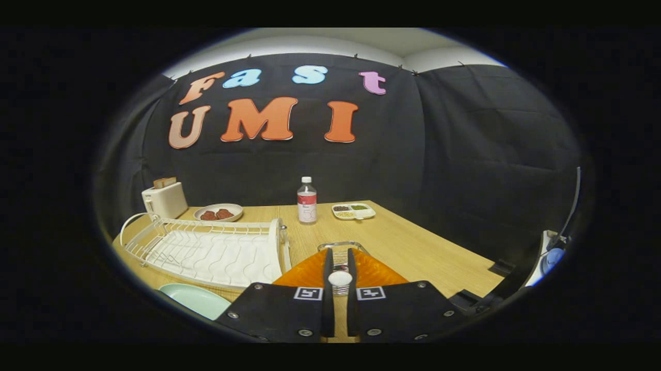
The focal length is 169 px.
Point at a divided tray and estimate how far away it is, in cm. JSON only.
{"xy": [352, 211], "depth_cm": 64.2}
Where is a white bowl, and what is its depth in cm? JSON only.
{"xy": [218, 211], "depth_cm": 55.5}
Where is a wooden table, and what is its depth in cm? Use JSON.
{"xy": [412, 241], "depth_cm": 42.7}
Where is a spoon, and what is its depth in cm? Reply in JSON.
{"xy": [340, 279], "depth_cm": 9.0}
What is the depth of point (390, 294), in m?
0.065
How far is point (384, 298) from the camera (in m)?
0.062
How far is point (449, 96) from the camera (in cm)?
64.8
